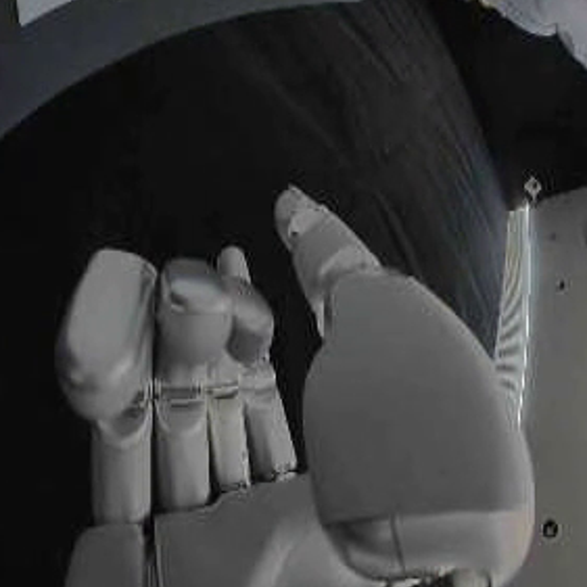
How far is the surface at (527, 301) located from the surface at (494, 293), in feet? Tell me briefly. Best guess: 0.9 feet.
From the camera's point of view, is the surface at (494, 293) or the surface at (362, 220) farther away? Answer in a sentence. It's the surface at (494, 293).
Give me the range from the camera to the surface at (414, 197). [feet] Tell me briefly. 3.8 feet or so.
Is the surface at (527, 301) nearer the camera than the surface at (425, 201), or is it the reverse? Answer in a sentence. It's the surface at (425, 201).
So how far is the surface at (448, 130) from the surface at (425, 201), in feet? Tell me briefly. Best guess: 2.3 feet.
